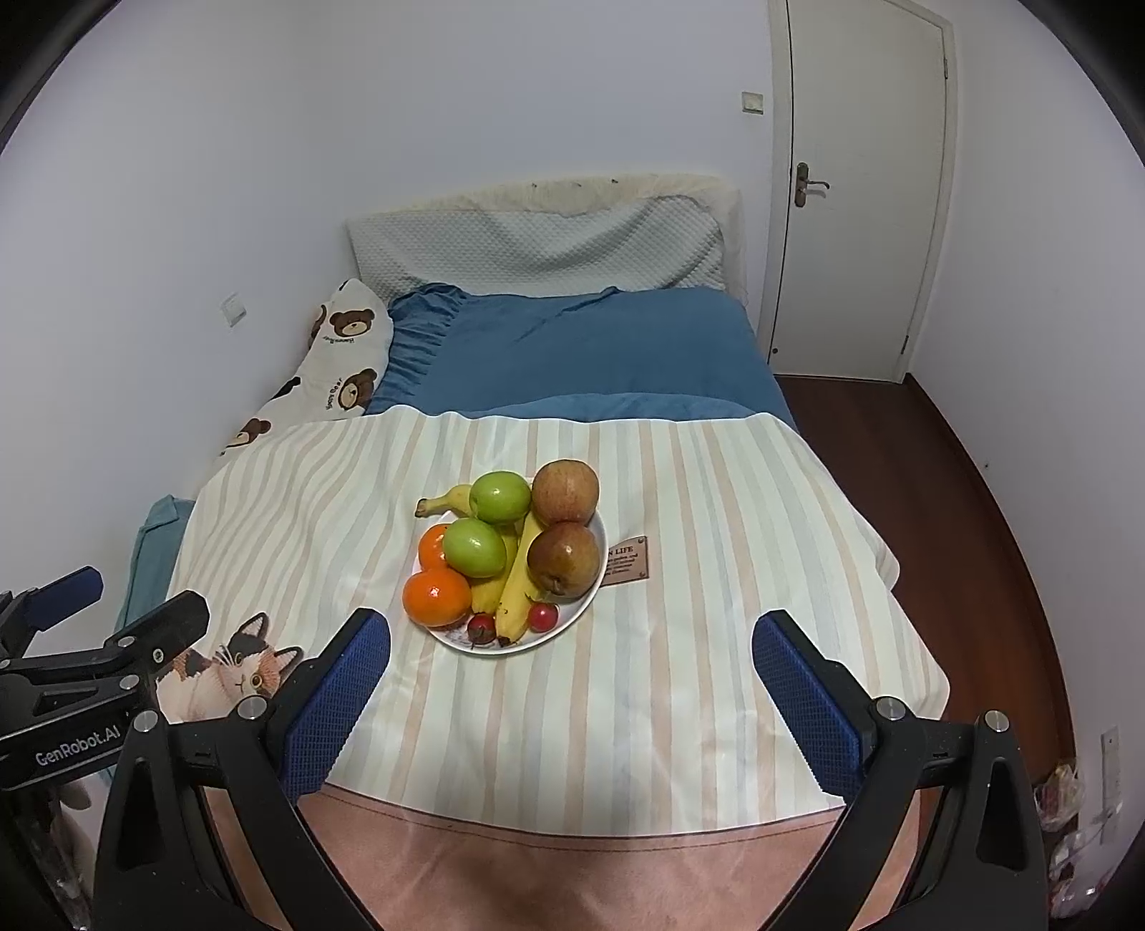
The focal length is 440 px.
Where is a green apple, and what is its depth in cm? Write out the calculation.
Location: (471, 544)
Edge pixels: (474, 518), (474, 577)
Apparent size = 577 - 518 = 59 px
Actual size ≈ 5.2 cm
Distance from the camera = focal length × actual size / apparent size = 440 × 5.2 / 59 = 38.8 cm
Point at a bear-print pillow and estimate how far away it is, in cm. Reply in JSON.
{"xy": [340, 373], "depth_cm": 119.8}
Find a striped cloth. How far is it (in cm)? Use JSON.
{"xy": [642, 722], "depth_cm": 28.8}
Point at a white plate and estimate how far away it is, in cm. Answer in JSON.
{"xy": [455, 638], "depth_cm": 37.1}
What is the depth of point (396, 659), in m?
0.36
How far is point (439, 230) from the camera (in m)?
1.43
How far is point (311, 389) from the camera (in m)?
1.16
